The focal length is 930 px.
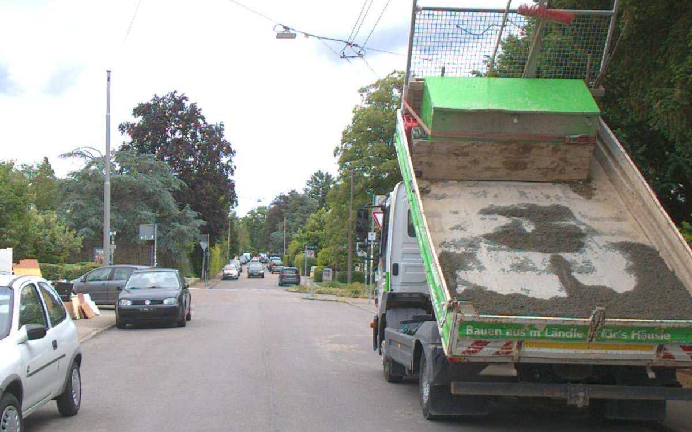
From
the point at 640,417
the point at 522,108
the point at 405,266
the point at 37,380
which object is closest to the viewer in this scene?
the point at 37,380

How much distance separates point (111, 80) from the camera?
38575 mm

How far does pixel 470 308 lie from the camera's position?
25.7 ft

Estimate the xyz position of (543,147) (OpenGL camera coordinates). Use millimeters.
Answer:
(2202, 728, -10685)

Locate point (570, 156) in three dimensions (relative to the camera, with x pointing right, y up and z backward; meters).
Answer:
(2.51, 0.63, -10.73)

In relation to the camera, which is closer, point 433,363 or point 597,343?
point 597,343

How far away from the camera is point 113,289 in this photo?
98.9ft

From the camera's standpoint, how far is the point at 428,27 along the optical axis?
1095 centimetres

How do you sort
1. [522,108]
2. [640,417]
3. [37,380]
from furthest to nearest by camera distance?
[522,108]
[640,417]
[37,380]

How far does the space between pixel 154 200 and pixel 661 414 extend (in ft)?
211

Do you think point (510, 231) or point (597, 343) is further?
point (510, 231)

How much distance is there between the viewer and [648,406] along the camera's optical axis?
9184 millimetres

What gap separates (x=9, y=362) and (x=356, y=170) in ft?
225

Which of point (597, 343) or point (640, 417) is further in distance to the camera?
point (640, 417)

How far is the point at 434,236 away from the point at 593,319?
1.70 m

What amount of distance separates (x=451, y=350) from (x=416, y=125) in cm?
349

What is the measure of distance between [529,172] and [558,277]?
1.91 m

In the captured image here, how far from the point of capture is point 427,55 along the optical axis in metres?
11.0

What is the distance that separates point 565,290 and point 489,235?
1080mm

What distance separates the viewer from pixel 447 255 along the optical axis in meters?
9.39

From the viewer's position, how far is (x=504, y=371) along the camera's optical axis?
8495 mm

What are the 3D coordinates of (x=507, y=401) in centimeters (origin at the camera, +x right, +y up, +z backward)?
(159, -175, -926)

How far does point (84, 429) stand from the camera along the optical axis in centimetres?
858
